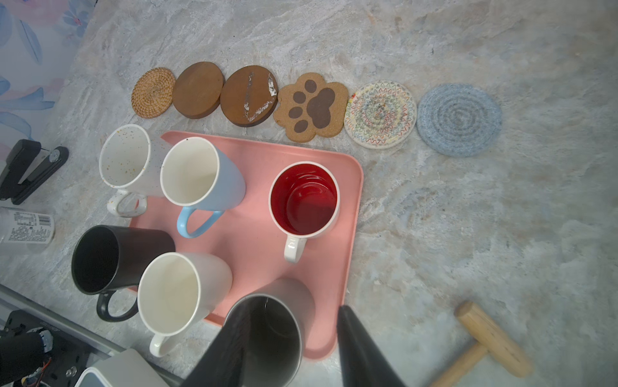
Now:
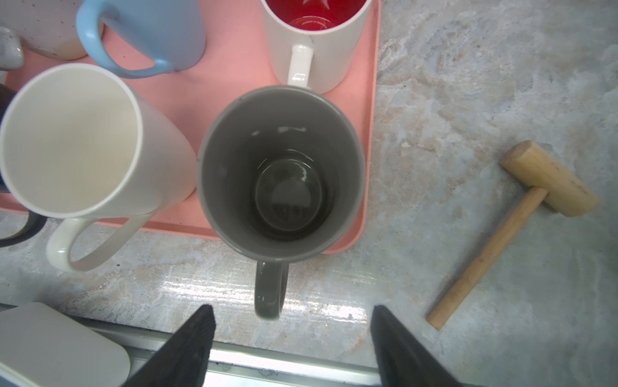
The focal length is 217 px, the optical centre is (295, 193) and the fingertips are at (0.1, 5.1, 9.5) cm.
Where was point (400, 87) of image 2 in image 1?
[377, 236]
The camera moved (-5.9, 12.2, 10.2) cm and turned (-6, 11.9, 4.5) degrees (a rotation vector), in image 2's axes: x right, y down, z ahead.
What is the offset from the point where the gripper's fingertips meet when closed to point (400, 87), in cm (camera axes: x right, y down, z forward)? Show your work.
Same point in image 1: (377, 236)
Lens distortion: small, but non-square pixels can throw off triangulation
Estimated depth ~ 23.2 cm
Right of the camera ~ 11.3 cm
Down from the camera ~ -10.6 cm
Offset = (right, down, depth) - fingertips = (11.3, -10.6, 23.2) - (0.1, 5.1, 9.5) = (11.2, -15.7, 13.7) cm
Between the fingers? no
